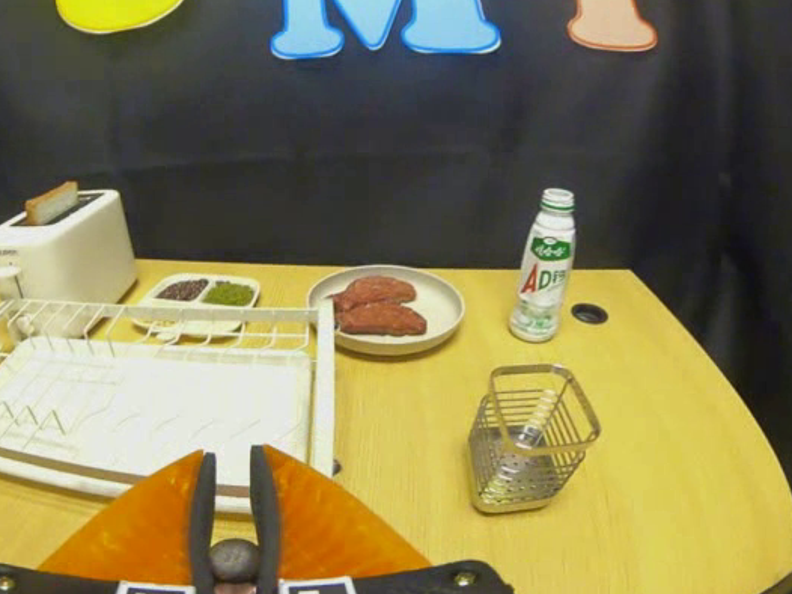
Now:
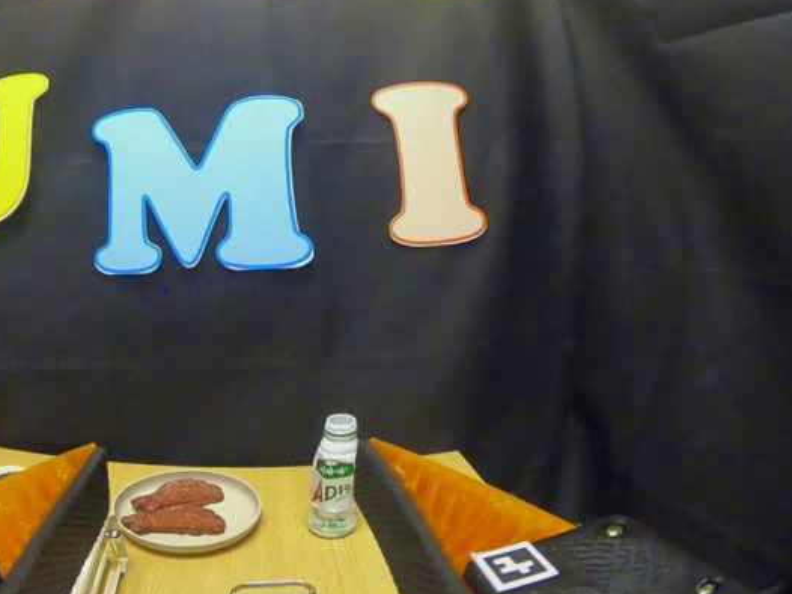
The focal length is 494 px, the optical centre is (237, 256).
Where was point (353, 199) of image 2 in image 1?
[529, 1]
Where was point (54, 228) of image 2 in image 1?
[222, 22]
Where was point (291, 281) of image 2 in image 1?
[477, 68]
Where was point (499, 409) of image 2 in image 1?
[663, 233]
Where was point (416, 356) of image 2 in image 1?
[595, 163]
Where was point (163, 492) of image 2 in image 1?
[354, 289]
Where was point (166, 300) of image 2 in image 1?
[349, 84]
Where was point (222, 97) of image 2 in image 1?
out of view
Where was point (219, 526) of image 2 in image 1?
[420, 326]
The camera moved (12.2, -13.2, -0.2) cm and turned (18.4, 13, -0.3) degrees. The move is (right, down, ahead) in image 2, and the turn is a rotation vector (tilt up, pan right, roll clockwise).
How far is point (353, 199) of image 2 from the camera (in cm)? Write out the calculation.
In image 1: (529, 1)
Lens distortion: too large to triangulate
Depth: about 76.1 cm
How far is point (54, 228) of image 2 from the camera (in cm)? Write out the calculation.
In image 1: (222, 22)
Lens distortion: too large to triangulate
Depth: about 78.5 cm
